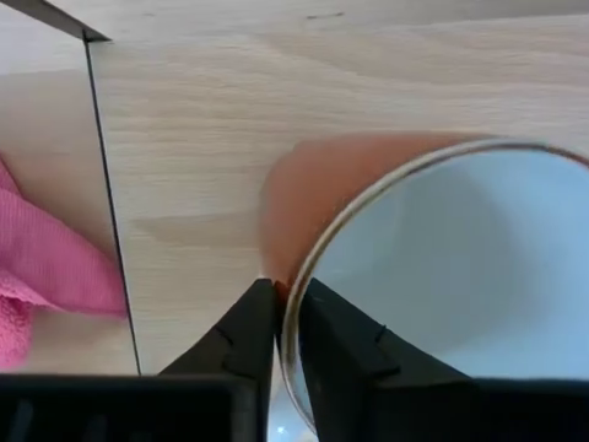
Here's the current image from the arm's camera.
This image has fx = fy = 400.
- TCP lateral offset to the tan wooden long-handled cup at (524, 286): right: 8.0 cm
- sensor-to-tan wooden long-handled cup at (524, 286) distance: 12.3 cm
